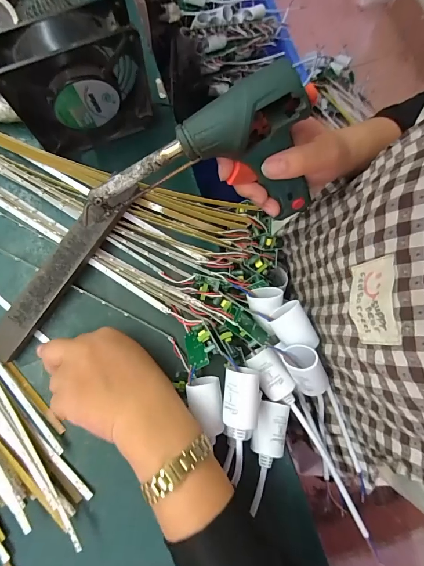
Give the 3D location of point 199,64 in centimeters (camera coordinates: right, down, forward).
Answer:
(-3.2, -47.5, 69.5)

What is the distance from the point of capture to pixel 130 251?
32.5 centimetres

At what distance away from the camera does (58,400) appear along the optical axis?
24.2cm

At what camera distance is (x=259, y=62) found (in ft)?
2.467

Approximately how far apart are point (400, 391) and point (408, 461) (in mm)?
67

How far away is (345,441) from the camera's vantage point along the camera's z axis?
355 mm

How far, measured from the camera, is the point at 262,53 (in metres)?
0.757

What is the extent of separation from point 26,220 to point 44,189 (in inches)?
1.46

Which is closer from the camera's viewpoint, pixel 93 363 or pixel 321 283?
pixel 93 363

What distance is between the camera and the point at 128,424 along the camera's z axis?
227 millimetres

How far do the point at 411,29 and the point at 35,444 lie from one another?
1826 mm

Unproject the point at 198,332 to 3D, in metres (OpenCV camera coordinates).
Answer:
(-0.015, 0.043, 0.297)

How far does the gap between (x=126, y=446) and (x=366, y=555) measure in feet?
3.497

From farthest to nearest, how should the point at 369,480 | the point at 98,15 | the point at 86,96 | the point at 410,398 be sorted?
the point at 369,480 → the point at 86,96 → the point at 98,15 → the point at 410,398

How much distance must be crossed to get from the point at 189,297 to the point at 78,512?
0.212 m

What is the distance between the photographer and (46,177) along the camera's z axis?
0.330 meters

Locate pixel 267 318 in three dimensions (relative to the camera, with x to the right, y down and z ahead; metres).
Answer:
(0.047, 0.031, 0.306)

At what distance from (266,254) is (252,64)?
0.615 m

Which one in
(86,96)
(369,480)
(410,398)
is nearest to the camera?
(410,398)

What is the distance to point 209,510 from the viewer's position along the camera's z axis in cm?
21.1

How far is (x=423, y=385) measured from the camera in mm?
210

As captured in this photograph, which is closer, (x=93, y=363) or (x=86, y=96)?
(x=93, y=363)

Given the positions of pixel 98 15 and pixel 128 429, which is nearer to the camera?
pixel 128 429
